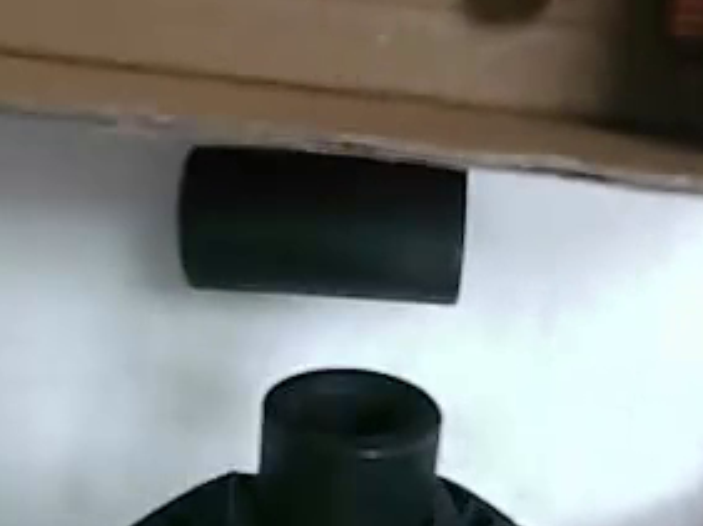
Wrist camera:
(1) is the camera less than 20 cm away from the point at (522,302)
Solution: Yep.
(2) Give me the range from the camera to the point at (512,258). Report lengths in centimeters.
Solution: About 14.7 cm.
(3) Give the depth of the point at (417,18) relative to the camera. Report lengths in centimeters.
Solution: About 14.2 cm.
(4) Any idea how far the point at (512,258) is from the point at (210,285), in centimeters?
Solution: About 3.9 cm.
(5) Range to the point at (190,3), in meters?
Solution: About 0.144 m.
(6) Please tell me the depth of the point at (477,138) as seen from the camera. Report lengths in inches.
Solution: About 4.4 in.
